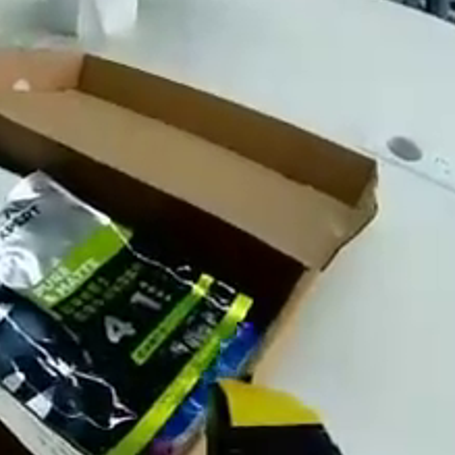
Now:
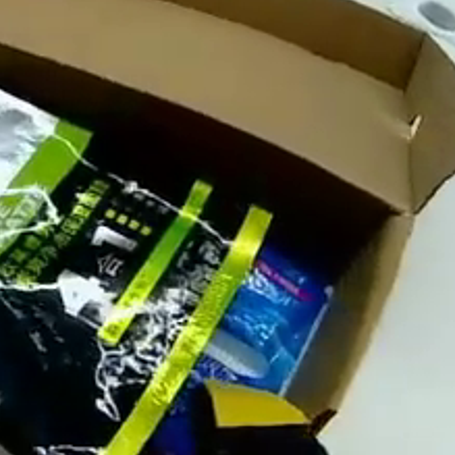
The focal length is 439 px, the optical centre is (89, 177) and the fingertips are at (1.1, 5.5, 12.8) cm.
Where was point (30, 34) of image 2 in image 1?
[76, 137]
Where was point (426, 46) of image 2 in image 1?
[371, 171]
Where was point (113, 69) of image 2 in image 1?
[134, 169]
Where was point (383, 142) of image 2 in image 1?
[316, 234]
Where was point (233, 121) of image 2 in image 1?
[216, 213]
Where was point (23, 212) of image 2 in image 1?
[81, 275]
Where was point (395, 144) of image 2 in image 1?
[329, 237]
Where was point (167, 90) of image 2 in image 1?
[172, 188]
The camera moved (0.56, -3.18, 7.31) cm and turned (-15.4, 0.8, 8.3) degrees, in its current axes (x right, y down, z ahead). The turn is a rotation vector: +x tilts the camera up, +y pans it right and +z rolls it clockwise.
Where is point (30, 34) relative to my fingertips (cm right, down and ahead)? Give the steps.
In image 1: (76, 137)
Lens distortion: too large to triangulate
Estimated depth ≈ 19.2 cm
Right of the camera ≈ -2.7 cm
Down from the camera ≈ -6.6 cm
From the fingertips = (right, down, depth) - fingertips = (-2.7, -6.6, 19.2) - (1.1, 5.5, 12.8) = (-3.8, -12.1, 6.4) cm
Would closing now pinch that exact spot? no
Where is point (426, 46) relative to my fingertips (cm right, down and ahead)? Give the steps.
In image 1: (371, 171)
Lens distortion: too large to triangulate
Estimated depth ≈ 17.9 cm
Right of the camera ≈ 18.3 cm
Down from the camera ≈ -7.1 cm
From the fingertips = (right, down, depth) - fingertips = (18.3, -7.1, 17.9) - (1.1, 5.5, 12.8) = (17.2, -12.6, 5.1) cm
Would closing now pinch that exact spot? no
